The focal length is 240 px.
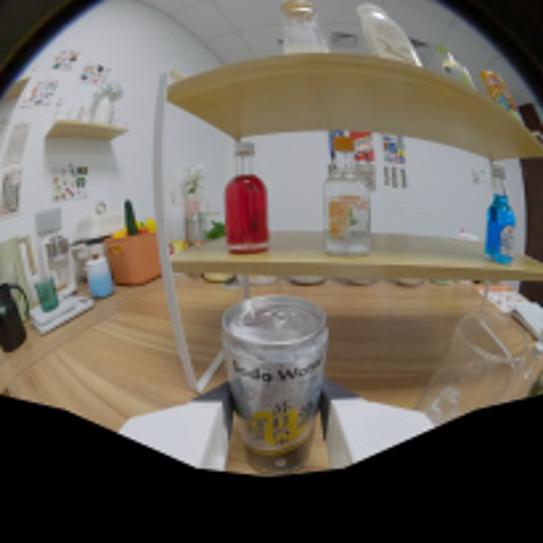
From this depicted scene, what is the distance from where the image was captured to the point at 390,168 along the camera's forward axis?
164.0 centimetres

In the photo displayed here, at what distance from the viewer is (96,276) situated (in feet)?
1.606

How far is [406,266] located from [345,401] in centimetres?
10.4

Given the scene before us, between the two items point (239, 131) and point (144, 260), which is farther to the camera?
point (144, 260)

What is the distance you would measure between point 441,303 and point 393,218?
1.581m

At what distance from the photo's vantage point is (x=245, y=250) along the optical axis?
19.6 centimetres

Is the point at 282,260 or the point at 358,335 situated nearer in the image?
the point at 282,260

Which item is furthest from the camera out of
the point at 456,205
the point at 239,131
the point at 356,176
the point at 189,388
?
the point at 456,205

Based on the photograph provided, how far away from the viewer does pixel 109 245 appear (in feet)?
1.880

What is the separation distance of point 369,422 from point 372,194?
6.540 feet

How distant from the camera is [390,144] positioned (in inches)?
62.04

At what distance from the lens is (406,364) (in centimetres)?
25.6

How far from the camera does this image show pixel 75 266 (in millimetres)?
638

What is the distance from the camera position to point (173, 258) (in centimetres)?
19.7

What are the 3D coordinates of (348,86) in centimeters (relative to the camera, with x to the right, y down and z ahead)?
(7.1, -17.1, 15.1)

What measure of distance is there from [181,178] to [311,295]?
1.270 m

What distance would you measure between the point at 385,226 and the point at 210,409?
6.657 feet

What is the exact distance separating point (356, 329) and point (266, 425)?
0.990ft

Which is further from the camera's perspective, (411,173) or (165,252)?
(411,173)

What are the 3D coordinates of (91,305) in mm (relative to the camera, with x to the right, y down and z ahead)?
(-453, 88, 446)

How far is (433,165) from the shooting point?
1.523 metres

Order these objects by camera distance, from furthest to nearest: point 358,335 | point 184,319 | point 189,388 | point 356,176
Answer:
point 184,319, point 358,335, point 189,388, point 356,176

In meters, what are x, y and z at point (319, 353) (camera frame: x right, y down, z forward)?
(0.020, 0.035, 0.094)
